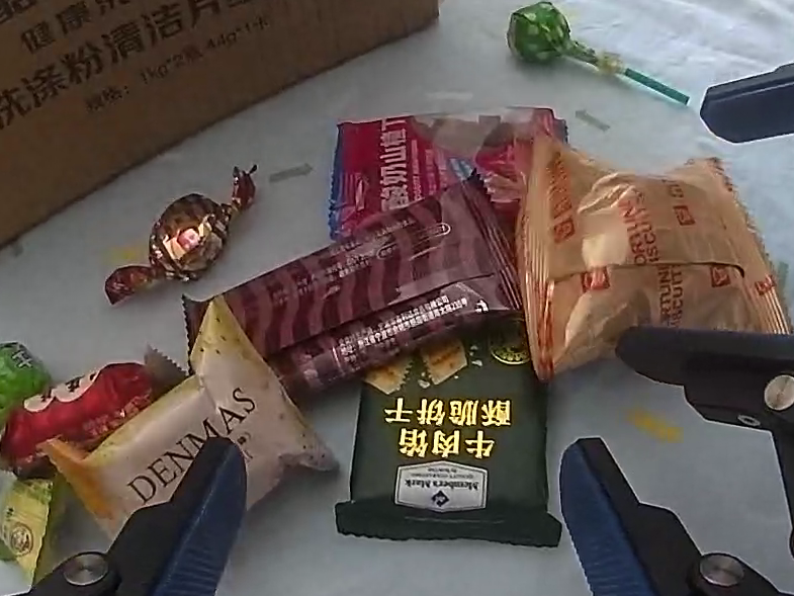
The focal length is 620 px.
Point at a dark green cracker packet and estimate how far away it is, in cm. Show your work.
Location: (450, 421)
Endpoints: (358, 424), (544, 433)
Size in the image = sqrt((544 - 358)**2 + (433 - 424)**2) = 186 px
Actual size ~ 4.5 cm
Distance = focal length * actual size / size in the image = 620 * 4.5 / 186 = 15.0 cm
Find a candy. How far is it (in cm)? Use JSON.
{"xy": [192, 229], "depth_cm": 18.0}
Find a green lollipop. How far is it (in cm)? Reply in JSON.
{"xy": [540, 32], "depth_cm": 22.0}
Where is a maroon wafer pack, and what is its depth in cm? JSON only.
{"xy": [422, 270], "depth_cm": 15.9}
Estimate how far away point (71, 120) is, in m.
0.189
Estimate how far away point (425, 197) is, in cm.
17.4
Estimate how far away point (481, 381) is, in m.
0.151
